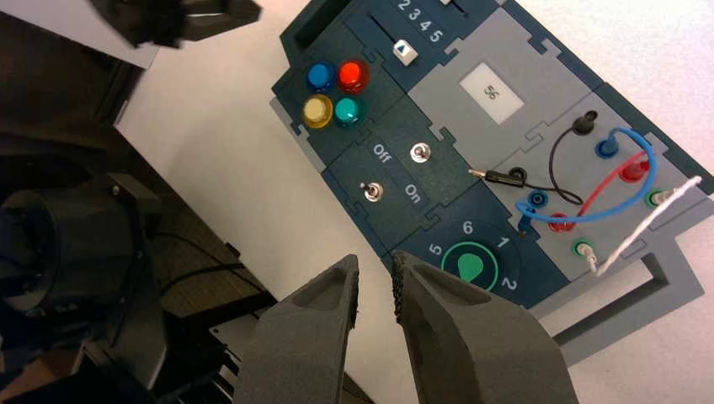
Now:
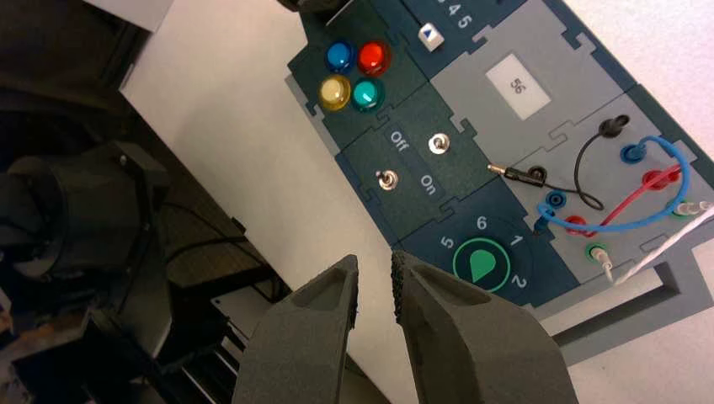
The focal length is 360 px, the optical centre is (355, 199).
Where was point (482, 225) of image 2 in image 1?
[469, 230]
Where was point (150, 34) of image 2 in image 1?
[142, 70]
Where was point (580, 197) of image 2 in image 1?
[559, 194]
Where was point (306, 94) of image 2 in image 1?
[291, 115]
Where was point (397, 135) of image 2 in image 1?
[380, 147]
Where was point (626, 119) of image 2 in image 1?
[594, 114]
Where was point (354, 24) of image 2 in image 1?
[333, 46]
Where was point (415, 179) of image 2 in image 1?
[400, 189]
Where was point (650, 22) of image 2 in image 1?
[612, 26]
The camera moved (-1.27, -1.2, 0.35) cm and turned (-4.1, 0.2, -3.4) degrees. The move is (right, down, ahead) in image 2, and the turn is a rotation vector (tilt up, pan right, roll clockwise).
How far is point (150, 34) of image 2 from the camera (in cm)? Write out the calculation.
Same point in image 1: (142, 70)
Lens distortion: small
With the camera's turn undone = (142, 70) rotated by (4.1, -0.2, 3.4) degrees = (143, 27)
Parallax in x = 143 − 150 = -7 px, too small to triangulate
Depth ≈ 57.1 cm
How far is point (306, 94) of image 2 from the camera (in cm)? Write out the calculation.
Same point in image 1: (291, 115)
Lens distortion: small
With the camera's turn undone = (291, 115) rotated by (4.1, -0.2, 3.4) degrees = (294, 83)
Parallax in x = 294 − 306 = -12 px
Pixels from centre = 294 − 355 = -61 px
Depth = (focal length × move right − pixels from centre × move ahead) / parallax = (360 × (-1.27) − (-61) × 0.35) / (-12) = (-457.2 − (-21.35)) / (-12) = -435.85 / (-12) = 36.3 cm
